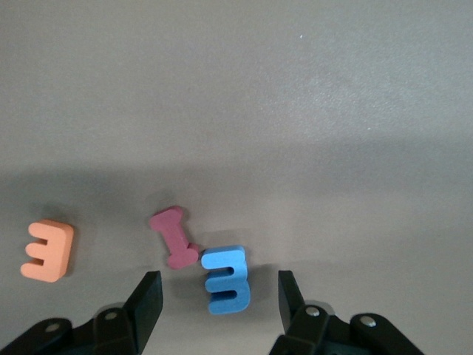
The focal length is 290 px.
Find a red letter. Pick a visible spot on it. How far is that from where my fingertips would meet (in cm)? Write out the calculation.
Where the fingertips would meet: at (219, 282), depth ≈ 16.4 cm
Red letter: at (174, 237), depth ≈ 15.6 cm
Forward = object depth - fingertip depth = 15.6 - 16.4 = -0.8 cm
Right of the fingertips ≈ -2.4 cm
Down from the fingertips ≈ -2.8 cm
Total distance = √(forward² + right² + down²) = √((-0.8)² + (-2.4)² + (-2.8)²) = 3.8 cm
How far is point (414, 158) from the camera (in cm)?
16.1
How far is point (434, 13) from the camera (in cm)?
15.2
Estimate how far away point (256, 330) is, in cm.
17.1
